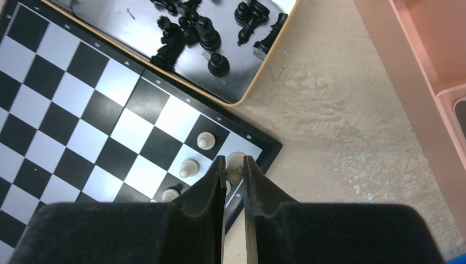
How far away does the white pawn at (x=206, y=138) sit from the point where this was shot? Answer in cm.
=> 20.9 cm
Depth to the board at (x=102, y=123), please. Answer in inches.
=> 8.7 in
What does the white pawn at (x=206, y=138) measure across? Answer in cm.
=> 1.5 cm
